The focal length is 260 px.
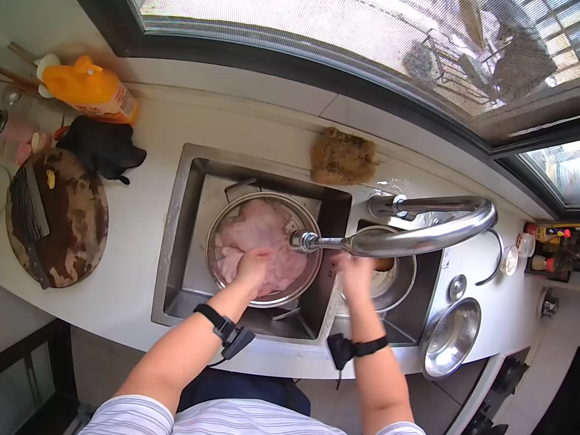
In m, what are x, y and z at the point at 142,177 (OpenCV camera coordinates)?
(-0.309, -0.086, 0.484)

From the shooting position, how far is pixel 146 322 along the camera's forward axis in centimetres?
48.5

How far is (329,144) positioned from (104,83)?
1.429 ft

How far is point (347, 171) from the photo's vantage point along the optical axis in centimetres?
54.3

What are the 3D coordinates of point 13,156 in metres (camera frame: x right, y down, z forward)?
(-0.708, -0.161, 0.369)

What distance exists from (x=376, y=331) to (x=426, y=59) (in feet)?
1.769

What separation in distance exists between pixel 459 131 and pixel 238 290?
50.2cm

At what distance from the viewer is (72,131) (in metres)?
0.402

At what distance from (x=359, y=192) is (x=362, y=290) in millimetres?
238

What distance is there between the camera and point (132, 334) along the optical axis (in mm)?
473

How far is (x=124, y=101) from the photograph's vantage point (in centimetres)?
37.8

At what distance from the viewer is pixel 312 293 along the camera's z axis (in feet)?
2.257

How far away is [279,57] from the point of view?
32.4cm

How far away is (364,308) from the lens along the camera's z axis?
1.419 feet

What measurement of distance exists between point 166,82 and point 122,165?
19.6 cm

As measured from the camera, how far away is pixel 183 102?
47.0 centimetres

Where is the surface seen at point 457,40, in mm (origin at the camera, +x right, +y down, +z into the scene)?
(450, -431, 442)
